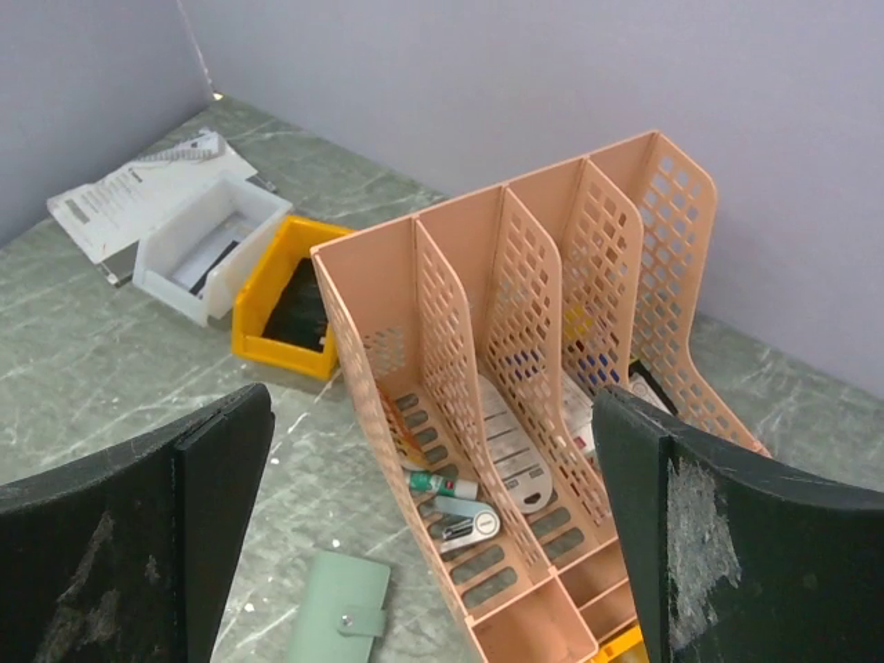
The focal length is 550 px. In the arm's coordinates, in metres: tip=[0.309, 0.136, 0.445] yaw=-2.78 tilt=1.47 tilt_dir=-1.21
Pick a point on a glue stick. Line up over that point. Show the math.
Glue stick: at (445, 484)
Where the gripper would land: (434, 600)
Gap right in the picture ≈ 0.008 m
Gap up in the picture ≈ 0.106 m
Picture right, in the arm's axes = (cos(yaw), sin(yaw)) = (cos(-2.78), sin(-2.78)) = (-0.935, -0.354)
Picture up, in the arm's axes = (-sin(yaw), cos(yaw)) = (0.354, -0.935)
Move = gap right · picture right + gap up · picture up = 0.008 · (-0.935, -0.354) + 0.106 · (0.354, -0.935) = (0.030, -0.102) m
Goal = tip + move = (0.309, 0.136) + (0.030, -0.102) = (0.339, 0.034) m
Distance to move = √(0.030² + (-0.102)²) = 0.106 m
Lined up before moving (within 0.02 m)? 0.106 ≥ 0.02, so no
